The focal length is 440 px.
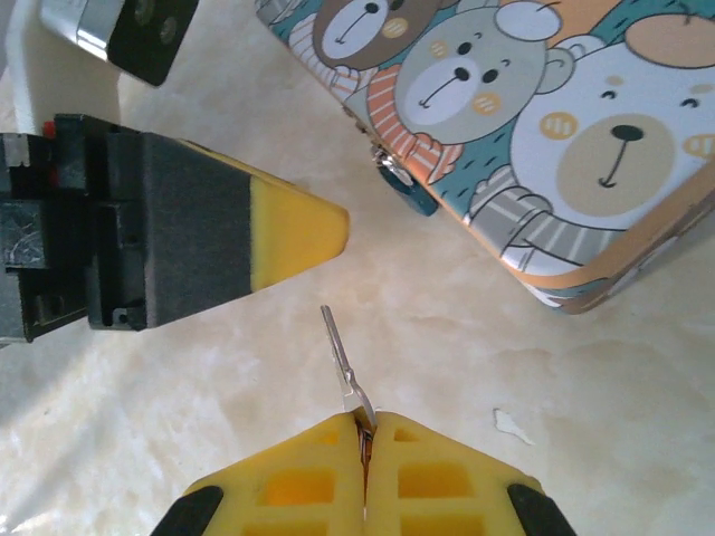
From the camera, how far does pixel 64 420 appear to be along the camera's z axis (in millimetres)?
298

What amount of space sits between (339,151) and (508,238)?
14.8 cm

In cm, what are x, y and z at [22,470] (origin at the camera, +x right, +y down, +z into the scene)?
(-23.6, 13.9, 30.6)

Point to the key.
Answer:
(341,354)

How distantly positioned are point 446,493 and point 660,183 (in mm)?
81

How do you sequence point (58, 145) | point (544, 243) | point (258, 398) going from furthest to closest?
1. point (258, 398)
2. point (58, 145)
3. point (544, 243)

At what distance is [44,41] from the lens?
0.456 feet

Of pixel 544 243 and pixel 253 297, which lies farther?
pixel 253 297

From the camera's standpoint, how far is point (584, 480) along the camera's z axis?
14.7 centimetres

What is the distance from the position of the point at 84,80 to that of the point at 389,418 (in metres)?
0.157

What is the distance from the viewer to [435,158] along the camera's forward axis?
0.124 meters

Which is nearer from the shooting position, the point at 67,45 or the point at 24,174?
the point at 24,174

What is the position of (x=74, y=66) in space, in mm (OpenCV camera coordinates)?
(-98, -71, 150)

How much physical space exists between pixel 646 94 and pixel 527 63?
0.031 meters

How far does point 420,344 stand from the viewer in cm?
18.8

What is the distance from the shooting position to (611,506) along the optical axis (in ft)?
0.466

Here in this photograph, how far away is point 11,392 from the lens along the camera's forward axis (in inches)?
13.36

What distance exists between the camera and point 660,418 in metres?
0.142
